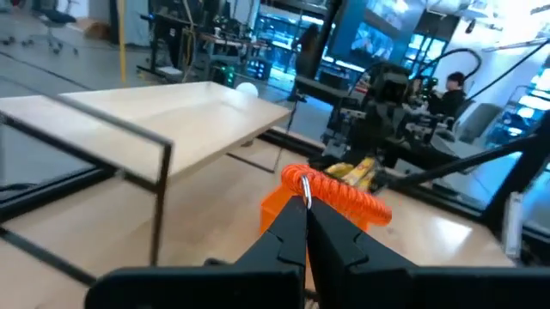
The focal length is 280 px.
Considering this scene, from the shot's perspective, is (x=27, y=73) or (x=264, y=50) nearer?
(x=27, y=73)

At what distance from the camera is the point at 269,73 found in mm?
4031

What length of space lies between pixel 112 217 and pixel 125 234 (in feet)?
0.13

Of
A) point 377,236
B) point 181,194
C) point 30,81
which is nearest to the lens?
point 181,194

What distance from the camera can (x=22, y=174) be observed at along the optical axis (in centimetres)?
138.0

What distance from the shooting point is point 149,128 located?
0.984 ft

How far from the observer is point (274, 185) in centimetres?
57.9

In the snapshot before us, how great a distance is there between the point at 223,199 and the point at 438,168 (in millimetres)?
573

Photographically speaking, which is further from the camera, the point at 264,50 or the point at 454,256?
the point at 264,50

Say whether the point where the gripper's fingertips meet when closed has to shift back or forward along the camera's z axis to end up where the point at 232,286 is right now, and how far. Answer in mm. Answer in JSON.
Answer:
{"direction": "back", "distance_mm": 74}

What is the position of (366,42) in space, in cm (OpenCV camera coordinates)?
(39.4, -50.7, 122.1)

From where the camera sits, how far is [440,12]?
387.2 centimetres

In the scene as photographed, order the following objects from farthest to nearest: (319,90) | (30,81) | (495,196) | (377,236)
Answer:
(30,81), (319,90), (495,196), (377,236)

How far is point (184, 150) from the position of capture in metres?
0.27

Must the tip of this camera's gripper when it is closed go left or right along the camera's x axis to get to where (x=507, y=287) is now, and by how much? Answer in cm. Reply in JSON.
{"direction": "right", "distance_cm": 2.0}

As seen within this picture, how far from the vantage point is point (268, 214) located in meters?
0.39

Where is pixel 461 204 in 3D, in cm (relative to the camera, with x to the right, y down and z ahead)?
(49.0, 12.6, 73.2)

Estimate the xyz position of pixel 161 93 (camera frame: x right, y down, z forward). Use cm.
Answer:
(-17.9, -9.9, 42.8)

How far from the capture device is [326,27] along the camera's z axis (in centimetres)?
113.1

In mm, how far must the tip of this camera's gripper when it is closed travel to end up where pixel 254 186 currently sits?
448

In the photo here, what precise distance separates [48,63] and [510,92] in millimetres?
5433

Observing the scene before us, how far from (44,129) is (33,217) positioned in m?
0.17

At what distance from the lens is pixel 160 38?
3.75m

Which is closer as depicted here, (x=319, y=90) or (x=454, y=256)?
(x=454, y=256)

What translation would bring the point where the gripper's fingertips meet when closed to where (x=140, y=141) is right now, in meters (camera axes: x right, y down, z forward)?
(-0.141, -0.035, 0.156)

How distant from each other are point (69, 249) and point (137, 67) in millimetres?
4163

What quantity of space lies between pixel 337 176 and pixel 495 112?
9.937 ft
